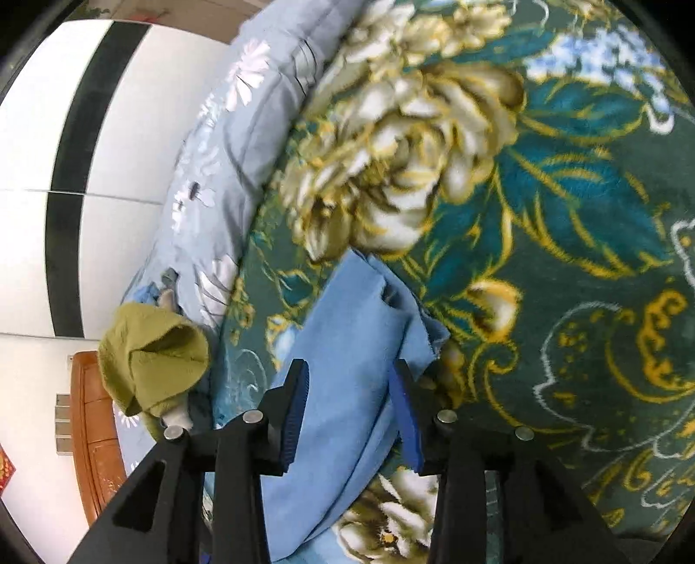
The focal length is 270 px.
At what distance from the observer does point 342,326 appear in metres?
0.190

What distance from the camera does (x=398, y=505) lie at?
0.153 meters

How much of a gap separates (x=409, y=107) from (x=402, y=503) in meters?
0.296

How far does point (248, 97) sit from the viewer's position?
0.829ft

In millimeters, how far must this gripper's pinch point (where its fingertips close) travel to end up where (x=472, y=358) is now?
66

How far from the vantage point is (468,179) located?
0.133 metres

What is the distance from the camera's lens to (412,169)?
0.526ft

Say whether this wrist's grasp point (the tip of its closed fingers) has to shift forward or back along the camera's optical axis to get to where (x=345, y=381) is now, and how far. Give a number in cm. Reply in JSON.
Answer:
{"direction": "forward", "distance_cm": 5.4}

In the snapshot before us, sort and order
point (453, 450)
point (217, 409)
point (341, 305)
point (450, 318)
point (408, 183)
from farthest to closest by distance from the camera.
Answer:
1. point (217, 409)
2. point (341, 305)
3. point (408, 183)
4. point (450, 318)
5. point (453, 450)

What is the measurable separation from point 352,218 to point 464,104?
0.119 metres

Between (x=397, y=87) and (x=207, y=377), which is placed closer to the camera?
(x=397, y=87)

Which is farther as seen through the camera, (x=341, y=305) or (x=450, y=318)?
(x=341, y=305)

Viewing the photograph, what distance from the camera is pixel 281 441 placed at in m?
0.070

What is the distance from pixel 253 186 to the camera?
0.284 m

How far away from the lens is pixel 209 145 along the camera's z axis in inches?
12.79

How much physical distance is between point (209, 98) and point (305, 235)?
0.822 meters

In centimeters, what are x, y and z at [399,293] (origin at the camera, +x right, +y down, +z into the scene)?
(3.3, -0.2, 16.4)

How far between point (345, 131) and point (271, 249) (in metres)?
0.145

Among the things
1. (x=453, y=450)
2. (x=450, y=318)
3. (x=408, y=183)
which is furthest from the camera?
(x=408, y=183)

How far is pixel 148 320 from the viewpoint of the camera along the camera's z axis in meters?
0.359

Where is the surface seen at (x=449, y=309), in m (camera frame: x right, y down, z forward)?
(0.057, 0.007, 0.142)

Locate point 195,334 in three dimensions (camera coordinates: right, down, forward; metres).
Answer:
(-0.228, 0.057, 0.355)

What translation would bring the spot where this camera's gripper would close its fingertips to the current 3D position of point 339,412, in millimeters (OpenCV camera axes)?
(-6, 49, 55)

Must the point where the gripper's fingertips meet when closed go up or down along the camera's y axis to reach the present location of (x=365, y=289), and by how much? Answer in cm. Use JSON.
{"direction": "up", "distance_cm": 4.1}

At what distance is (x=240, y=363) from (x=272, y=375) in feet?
0.276
